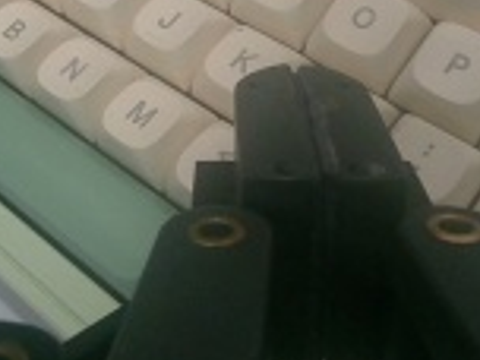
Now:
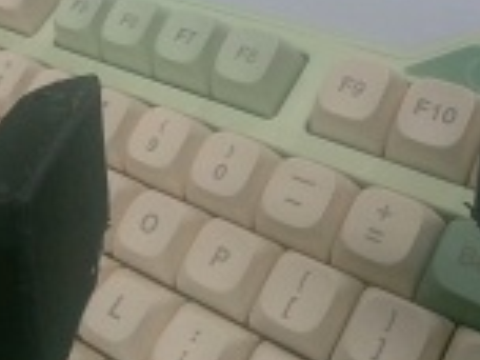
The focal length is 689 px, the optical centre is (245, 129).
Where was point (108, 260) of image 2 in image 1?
[301, 58]
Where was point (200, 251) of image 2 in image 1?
[432, 55]
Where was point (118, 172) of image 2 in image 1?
out of view
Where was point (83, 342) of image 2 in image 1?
hidden
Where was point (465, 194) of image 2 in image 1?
out of view
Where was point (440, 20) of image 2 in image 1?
out of view
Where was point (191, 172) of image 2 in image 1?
out of view
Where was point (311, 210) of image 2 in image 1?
out of view
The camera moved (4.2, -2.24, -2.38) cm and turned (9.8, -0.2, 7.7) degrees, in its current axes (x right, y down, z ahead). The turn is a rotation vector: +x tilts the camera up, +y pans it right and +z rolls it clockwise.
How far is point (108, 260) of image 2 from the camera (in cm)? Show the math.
Same point in image 1: (301, 58)
Lens distortion: small
Corrected for the turn = (301, 58) rotated by (-9.8, 0.2, -7.7) degrees = (301, 169)
Shift in x = 301 − 108 = 193 px
Pixels from centre = 301 − 245 = 56 px
Depth = (focal length × move right − pixels from centre × move ahead) / shift = (689 × 4.2 − 56 × (-2.38)) / 193 = (2893.8 − (-133.28)) / 193 = 3027.08 / 193 = 15.7 cm
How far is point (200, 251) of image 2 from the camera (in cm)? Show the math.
Same point in image 1: (432, 55)
Lens distortion: small
Corrected for the turn = (432, 55) rotated by (-9.8, 0.2, -7.7) degrees = (430, 148)
Shift in x = 430 − 200 = 230 px
Pixels from centre = 430 − 245 = 185 px
Depth = (focal length × move right − pixels from centre × move ahead) / shift = (689 × 4.2 − 185 × (-2.38)) / 230 = (2893.8 − (-440.3)) / 230 = 3334.1 / 230 = 14.5 cm
